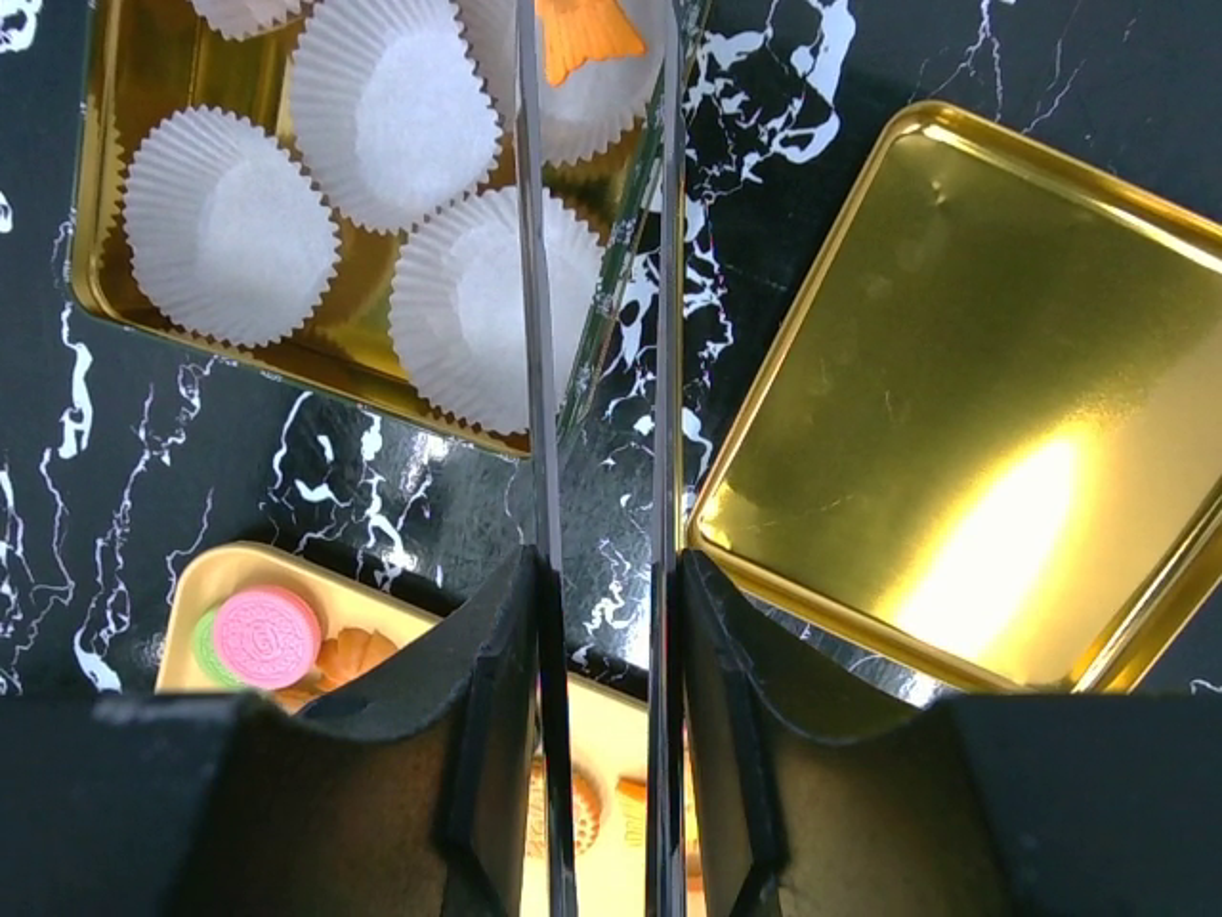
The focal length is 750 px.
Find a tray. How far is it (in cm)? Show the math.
Pixel: (965, 476)
Edges: (901, 660), (1126, 185)
Size in pixels = sqrt((1126 - 901)**2 + (660 - 185)**2) = 526 px
Physical size ~ 18.1 cm
Distance from the camera = focal length * physical size / size in pixels = 750 * 18.1 / 526 = 25.8 cm
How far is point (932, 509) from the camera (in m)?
0.277
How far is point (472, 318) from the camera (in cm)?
25.5
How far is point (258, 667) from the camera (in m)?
0.312
